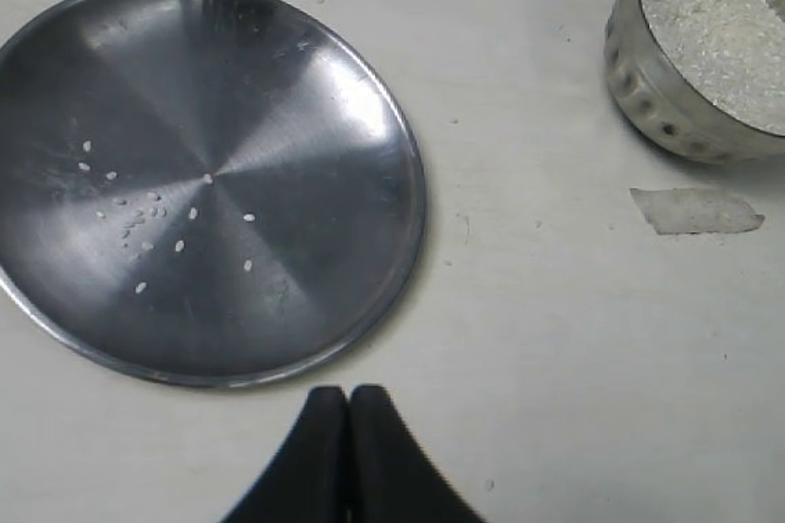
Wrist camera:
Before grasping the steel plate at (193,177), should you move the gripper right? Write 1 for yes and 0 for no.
0
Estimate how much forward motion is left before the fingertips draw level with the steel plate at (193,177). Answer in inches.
7.8 in
